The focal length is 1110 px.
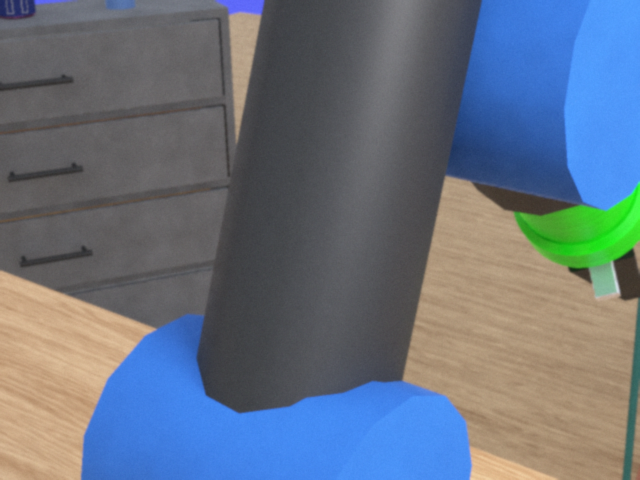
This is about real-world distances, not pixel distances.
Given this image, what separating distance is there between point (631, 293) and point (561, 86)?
0.961ft

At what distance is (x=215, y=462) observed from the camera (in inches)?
15.14

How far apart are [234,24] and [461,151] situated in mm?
5763

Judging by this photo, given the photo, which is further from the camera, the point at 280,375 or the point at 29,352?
the point at 29,352

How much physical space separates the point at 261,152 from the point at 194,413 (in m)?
0.096

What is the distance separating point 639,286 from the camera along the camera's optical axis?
634 mm

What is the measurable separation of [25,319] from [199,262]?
1.151 metres

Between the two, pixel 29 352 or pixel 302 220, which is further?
pixel 29 352

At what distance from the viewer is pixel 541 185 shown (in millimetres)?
420

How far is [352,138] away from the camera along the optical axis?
1.235 ft

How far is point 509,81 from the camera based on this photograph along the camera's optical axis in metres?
0.398

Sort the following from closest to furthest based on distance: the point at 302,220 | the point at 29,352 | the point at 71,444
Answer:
the point at 302,220
the point at 71,444
the point at 29,352

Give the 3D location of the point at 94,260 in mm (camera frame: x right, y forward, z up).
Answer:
(-412, 2023, -37)

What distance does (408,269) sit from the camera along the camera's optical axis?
1.297 feet

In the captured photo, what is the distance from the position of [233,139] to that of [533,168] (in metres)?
1.674

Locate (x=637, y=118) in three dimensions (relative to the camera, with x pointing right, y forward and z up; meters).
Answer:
(0.125, 0.438, 0.048)

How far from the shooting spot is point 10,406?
32.24 inches

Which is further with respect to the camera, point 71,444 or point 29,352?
point 29,352

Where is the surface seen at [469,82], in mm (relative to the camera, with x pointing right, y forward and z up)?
(55, 408, 58)

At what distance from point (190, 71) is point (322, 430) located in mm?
1656

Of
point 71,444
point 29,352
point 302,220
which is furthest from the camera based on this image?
point 29,352

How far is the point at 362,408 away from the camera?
37.8 cm

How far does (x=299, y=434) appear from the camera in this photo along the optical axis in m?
0.375
